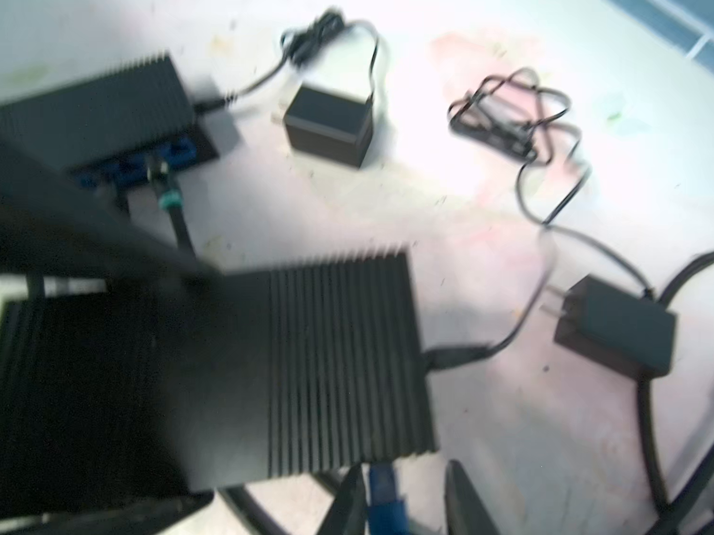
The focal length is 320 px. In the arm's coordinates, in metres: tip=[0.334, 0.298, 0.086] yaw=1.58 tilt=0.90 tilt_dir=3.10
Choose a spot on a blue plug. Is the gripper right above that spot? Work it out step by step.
Blue plug: at (384, 495)
Going straight down, the gripper lands at: (396, 477)
Offset right in the image: about -0.004 m
Offset up in the image: about -0.005 m
Image right, in the arm's axes = (cos(yaw), sin(yaw)) = (cos(1.58), sin(1.58)) = (-0.009, 1.000)
Image up, in the arm's axes = (-sin(yaw), cos(yaw)) = (-1.000, -0.009)
Move = offset right * image right + offset up * image up = -0.004 * (-0.009, 1.000) + (-0.005) * (-1.000, -0.009) = (0.005, -0.004) m
Goal = tip + move = (0.334, 0.298) + (0.005, -0.004) = (0.339, 0.294) m
Distance to move = sqrt(0.005^2 + (-0.004)^2) = 0.006 m
Lined up (within 0.02 m)? 0.006 < 0.02, so yes
